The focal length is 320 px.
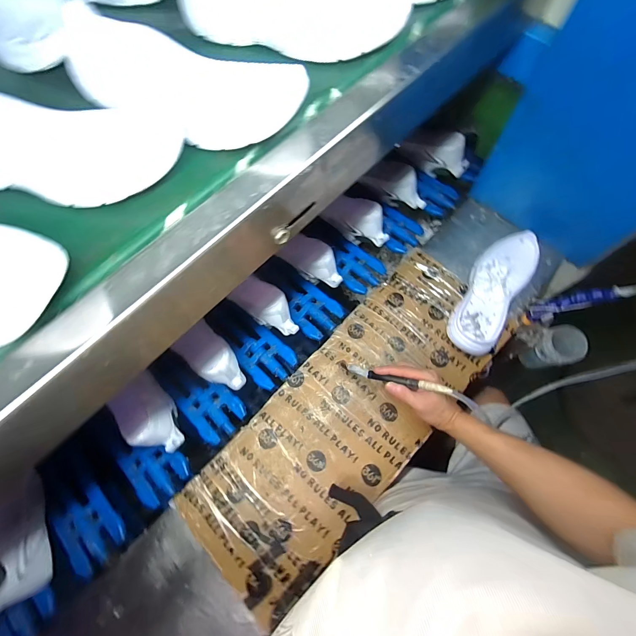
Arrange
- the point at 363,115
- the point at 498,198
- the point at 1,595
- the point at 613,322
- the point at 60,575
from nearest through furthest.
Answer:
the point at 363,115
the point at 1,595
the point at 60,575
the point at 613,322
the point at 498,198

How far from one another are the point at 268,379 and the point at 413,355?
28.8 centimetres

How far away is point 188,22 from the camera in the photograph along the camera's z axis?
0.356 m

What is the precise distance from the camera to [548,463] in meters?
0.406

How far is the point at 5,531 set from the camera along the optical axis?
1.715ft

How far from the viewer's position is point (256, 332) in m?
0.675

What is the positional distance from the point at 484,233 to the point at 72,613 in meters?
1.019

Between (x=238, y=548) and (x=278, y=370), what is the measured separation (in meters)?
0.299

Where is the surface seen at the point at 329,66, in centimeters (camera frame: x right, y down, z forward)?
(1.2, -26.2, 33.2)

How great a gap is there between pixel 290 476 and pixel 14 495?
47.8 cm

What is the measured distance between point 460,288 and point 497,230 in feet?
0.598

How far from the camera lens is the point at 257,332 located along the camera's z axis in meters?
0.676

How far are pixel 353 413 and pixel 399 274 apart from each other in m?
0.304

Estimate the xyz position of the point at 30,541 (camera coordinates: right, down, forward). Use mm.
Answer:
(-477, 372, 529)

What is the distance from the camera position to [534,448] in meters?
0.425

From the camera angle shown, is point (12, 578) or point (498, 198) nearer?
point (12, 578)

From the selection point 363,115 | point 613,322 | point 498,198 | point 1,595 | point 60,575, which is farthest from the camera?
point 498,198

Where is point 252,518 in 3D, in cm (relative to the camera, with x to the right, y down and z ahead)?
(-10.7, 32.9, 52.2)

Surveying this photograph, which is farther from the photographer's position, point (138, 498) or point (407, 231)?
point (407, 231)

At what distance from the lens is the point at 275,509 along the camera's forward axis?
0.525 meters

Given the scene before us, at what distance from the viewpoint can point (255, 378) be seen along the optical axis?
2.108 feet

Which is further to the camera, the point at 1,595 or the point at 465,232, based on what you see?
the point at 465,232

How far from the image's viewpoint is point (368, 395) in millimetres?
579
